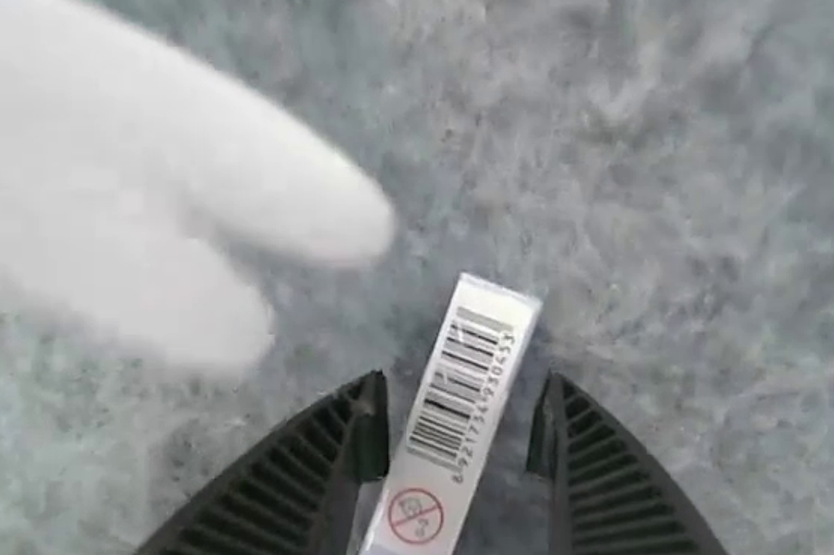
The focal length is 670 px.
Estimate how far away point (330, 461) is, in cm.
11.0
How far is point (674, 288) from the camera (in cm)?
13.4
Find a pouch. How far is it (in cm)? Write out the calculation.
Position in the image: (131, 212)
Endpoints: (61, 323), (189, 54)
Apparent size = sqrt((189 - 61)**2 + (323 - 54)**2) = 298 px
True size ~ 6.4 cm
Depth = focal length * true size / apparent size = 670 * 6.4 / 298 = 14.4 cm
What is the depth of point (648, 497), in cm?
9.8
